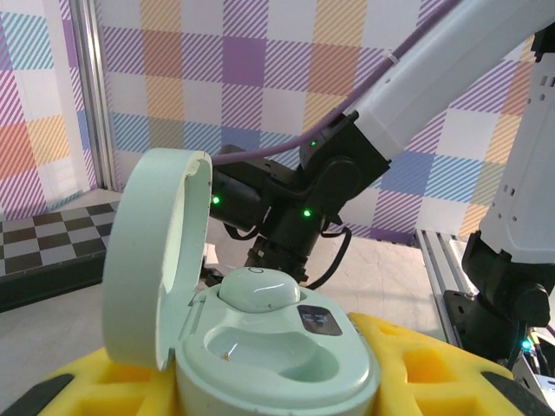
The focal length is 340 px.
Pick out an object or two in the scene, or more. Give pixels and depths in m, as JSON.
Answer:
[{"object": "mint case", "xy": [277, 355], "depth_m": 0.067}]

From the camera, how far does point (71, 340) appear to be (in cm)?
39.0

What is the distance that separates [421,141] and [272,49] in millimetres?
336

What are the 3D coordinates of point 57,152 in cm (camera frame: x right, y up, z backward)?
(-44.9, 11.9, -70.5)

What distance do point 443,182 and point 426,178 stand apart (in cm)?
3.4

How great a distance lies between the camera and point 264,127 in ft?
2.347

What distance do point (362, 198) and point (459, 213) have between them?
0.195 m

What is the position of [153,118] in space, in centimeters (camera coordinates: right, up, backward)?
(-26.8, 20.5, -76.6)

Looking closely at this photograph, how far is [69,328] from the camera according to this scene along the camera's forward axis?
407 mm

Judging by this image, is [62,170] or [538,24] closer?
[538,24]

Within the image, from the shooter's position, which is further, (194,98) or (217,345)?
(194,98)

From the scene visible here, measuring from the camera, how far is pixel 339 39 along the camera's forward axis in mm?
617

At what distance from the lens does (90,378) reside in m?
0.060

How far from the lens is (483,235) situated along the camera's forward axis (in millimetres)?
382

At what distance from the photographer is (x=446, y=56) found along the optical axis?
0.257 metres

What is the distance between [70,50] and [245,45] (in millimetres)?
366

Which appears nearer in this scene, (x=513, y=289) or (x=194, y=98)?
(x=513, y=289)

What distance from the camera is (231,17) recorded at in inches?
25.39
